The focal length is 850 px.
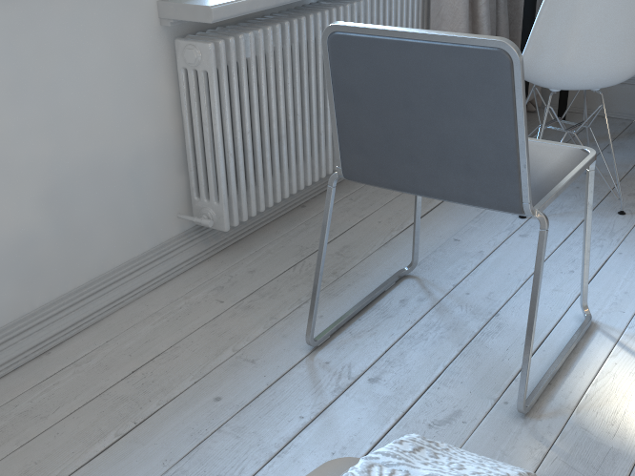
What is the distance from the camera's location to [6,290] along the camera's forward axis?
2046 millimetres

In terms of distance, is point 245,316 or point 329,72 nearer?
point 329,72

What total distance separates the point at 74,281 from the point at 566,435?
1.29m

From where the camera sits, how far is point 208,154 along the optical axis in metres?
2.41

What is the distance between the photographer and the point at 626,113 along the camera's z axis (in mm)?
3794

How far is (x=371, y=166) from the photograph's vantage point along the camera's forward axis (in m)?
1.84

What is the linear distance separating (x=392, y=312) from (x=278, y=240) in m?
0.58

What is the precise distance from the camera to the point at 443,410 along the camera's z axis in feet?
6.00

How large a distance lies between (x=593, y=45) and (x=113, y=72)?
4.59 ft

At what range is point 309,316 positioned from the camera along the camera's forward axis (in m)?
2.03

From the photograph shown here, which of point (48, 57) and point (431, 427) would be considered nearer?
point (431, 427)

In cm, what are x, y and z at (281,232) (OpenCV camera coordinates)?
(-12, -2, 275)

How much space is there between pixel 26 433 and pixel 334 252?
1.11m

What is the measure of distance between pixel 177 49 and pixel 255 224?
661 millimetres

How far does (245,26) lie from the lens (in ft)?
8.10

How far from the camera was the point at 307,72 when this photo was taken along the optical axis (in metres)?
2.67

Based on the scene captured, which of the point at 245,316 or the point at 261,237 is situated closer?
the point at 245,316

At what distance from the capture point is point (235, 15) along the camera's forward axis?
2268 millimetres

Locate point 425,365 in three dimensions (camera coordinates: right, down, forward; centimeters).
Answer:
(26, 30, 200)

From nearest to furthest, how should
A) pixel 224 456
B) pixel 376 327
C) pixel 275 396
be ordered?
pixel 224 456 → pixel 275 396 → pixel 376 327

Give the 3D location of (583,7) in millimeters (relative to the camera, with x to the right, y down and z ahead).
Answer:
(775, -672, 2488)

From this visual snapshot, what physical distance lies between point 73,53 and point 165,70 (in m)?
0.32

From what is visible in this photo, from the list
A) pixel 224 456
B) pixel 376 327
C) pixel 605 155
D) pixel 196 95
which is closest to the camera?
pixel 224 456
